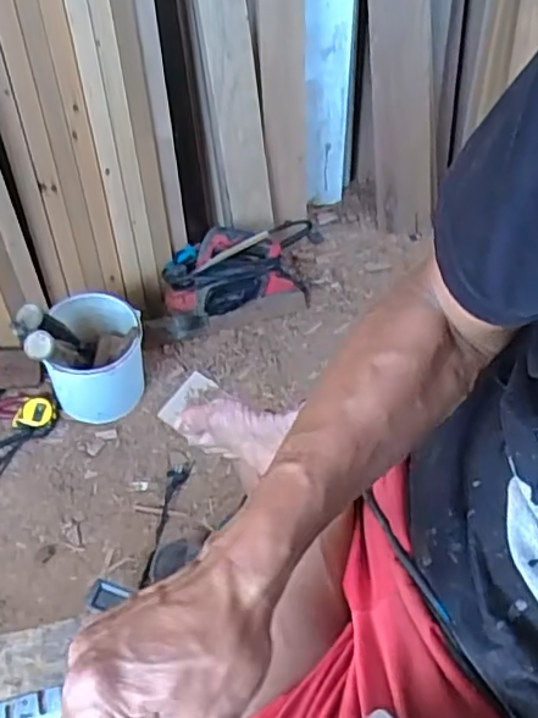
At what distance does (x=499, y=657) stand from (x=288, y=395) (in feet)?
3.277

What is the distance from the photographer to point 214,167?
1438 millimetres

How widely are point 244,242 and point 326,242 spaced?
0.317 metres

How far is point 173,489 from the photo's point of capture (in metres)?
1.314

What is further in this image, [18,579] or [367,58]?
[367,58]

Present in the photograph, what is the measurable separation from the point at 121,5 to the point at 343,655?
0.923 m

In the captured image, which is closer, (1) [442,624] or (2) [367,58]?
(1) [442,624]

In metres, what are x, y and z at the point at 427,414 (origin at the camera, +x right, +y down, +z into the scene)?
(0.094, 0.033, 0.421)

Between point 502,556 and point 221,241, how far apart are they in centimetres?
102.9

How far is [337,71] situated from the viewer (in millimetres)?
1619

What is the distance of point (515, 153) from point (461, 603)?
0.285 meters

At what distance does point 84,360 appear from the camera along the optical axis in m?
1.350

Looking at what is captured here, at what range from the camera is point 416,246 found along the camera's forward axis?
1.669 metres

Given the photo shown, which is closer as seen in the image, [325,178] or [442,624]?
[442,624]

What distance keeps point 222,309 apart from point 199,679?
1.129 meters

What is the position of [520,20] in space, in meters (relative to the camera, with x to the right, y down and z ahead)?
(0.557, -0.750, 1.570)

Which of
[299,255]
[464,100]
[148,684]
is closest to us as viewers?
[148,684]

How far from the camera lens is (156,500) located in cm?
130.5

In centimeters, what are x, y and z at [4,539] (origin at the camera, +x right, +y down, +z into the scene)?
(-46.4, 31.5, 123.5)

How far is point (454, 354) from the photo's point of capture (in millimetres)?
423

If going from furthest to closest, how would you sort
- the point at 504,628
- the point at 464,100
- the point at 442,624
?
the point at 464,100 > the point at 442,624 > the point at 504,628

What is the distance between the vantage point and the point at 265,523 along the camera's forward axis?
35.5cm

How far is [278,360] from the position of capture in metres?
1.450
